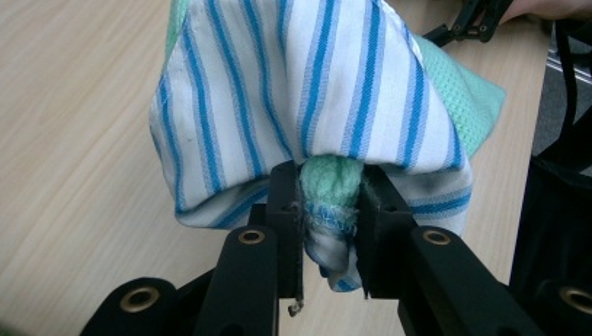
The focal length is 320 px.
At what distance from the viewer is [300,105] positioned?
84 mm

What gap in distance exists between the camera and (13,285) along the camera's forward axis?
229 millimetres

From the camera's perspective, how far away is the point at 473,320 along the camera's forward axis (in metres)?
0.048

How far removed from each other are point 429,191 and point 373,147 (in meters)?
0.028

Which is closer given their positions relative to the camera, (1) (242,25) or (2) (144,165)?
(1) (242,25)

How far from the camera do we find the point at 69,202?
25.2cm

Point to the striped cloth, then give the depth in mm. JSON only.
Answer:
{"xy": [301, 86], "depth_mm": 83}

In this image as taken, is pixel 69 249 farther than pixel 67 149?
No

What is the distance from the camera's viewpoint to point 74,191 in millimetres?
255

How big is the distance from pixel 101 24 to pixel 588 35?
503 millimetres

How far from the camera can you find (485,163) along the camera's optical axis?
0.300m

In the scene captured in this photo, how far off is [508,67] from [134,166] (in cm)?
39.2

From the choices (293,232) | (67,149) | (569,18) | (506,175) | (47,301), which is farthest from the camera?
(569,18)

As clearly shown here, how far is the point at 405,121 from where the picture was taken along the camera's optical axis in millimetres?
83

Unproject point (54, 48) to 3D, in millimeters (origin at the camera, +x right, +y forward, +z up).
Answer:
(-229, 297, 113)

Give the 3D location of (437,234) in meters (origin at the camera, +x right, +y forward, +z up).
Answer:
(0.033, 0.073, -0.015)

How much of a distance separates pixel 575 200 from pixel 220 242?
40.6cm

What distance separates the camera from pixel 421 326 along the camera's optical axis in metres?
0.067
